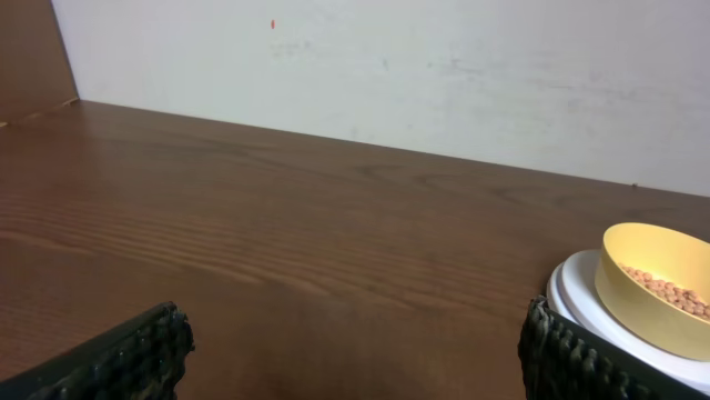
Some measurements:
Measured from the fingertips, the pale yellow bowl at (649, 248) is 34.2 cm away.
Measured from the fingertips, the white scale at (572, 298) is 28.0 cm away.
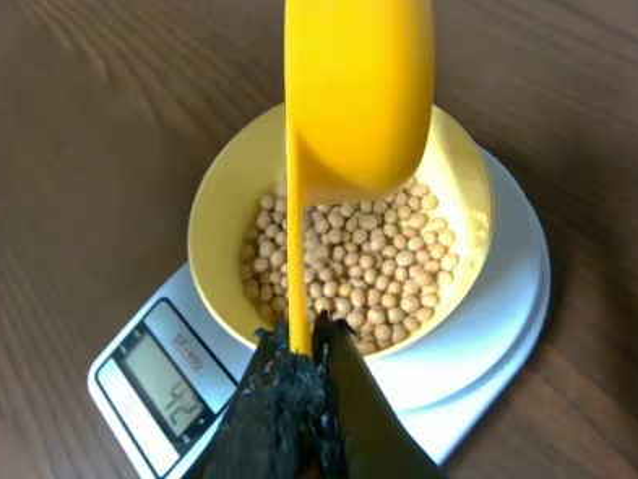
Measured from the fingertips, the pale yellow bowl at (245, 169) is 15.2 cm away.
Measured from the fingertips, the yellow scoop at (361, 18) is 6.8 cm away.
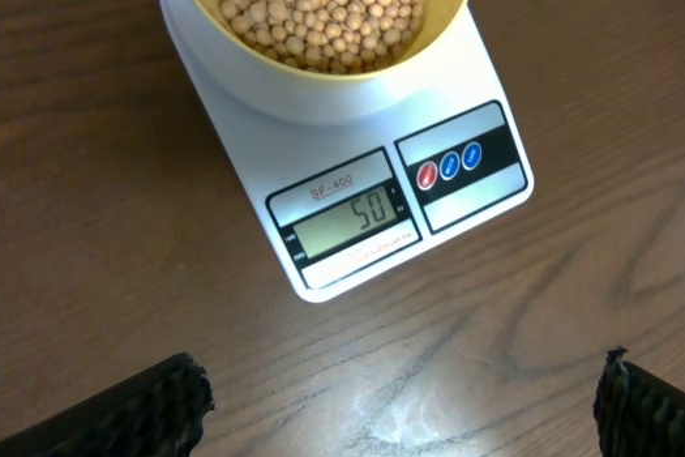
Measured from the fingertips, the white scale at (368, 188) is 14.2 cm away.
